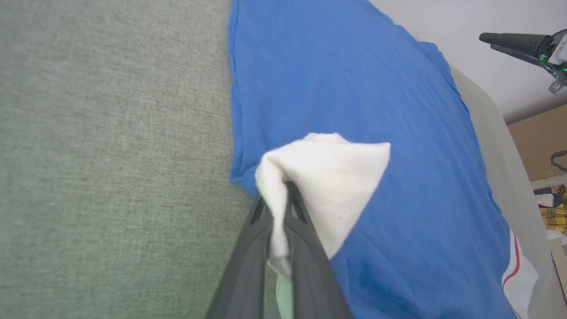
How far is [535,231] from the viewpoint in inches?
14.83

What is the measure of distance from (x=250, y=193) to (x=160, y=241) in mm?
48

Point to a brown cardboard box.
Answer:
[546, 137]

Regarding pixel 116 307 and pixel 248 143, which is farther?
pixel 248 143

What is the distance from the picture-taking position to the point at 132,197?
0.340ft

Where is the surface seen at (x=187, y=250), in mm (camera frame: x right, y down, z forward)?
(-45, 43, 110)

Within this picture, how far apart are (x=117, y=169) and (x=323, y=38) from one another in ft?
0.617

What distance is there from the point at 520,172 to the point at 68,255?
0.628 m

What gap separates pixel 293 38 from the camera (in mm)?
185

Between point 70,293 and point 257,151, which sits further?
point 257,151

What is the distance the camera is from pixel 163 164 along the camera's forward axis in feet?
0.370

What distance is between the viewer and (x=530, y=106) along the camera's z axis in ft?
2.903

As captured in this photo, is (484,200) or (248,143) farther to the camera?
(484,200)

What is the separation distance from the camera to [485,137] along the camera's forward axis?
1.175 feet

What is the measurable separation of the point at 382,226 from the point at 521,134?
1.178 meters

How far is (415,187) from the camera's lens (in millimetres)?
204

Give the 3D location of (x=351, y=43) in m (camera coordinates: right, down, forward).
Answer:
(0.068, -0.116, 0.227)

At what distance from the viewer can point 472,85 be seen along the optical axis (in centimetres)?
43.7
